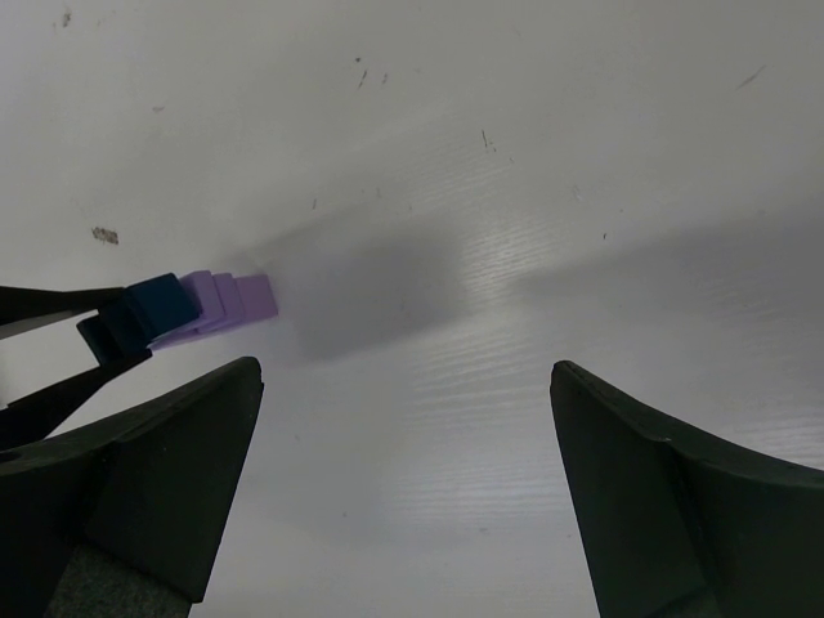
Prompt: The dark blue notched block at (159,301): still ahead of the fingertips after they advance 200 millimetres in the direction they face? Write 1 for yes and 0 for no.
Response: 0

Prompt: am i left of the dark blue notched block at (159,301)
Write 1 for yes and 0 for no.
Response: 0

